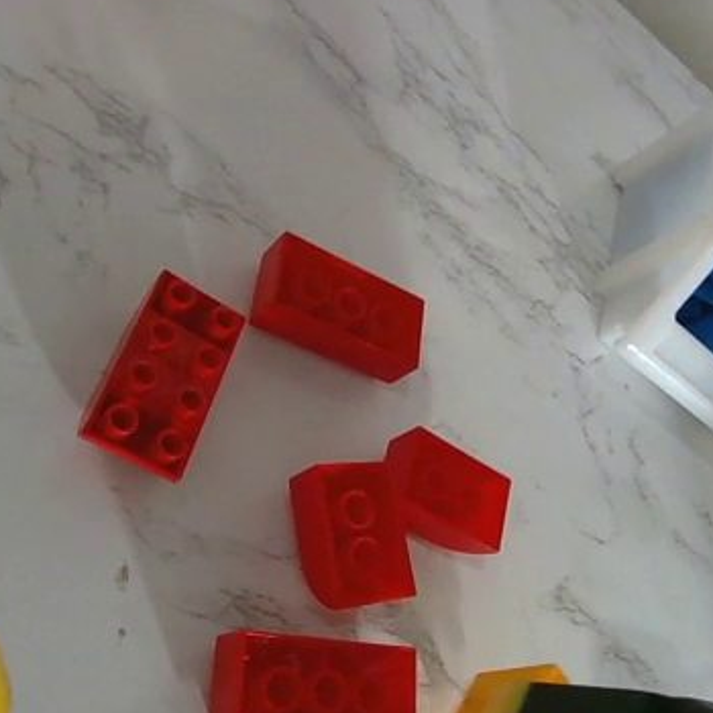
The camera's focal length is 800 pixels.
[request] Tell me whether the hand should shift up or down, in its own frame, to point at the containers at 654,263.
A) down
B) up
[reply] A
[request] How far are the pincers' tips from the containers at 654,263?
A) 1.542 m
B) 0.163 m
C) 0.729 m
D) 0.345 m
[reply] D
